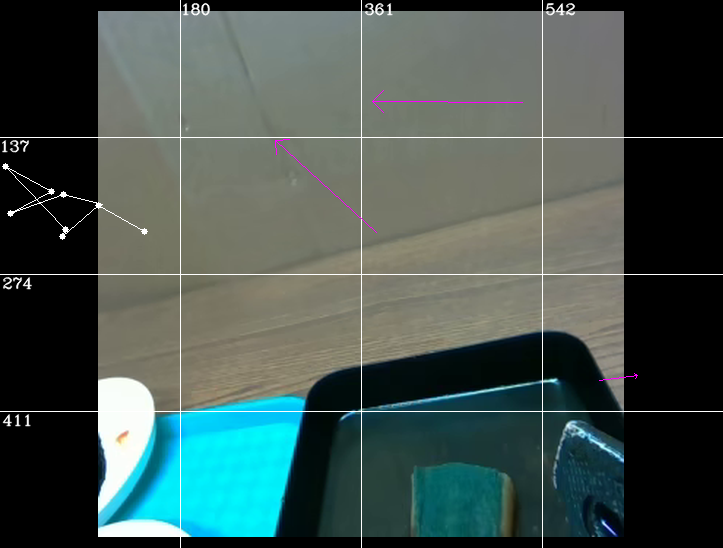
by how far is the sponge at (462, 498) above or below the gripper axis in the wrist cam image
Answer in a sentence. Seen from the wrist camera, the sponge at (462, 498) sits off the gripper axis vertically, at 13.3 centimetres down.
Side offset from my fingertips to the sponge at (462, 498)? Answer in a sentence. The lateral offset of the sponge at (462, 498) from the gripper fingertips is 6.8 centimetres to the right.
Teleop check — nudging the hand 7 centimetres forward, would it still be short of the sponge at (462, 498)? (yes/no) Yes.
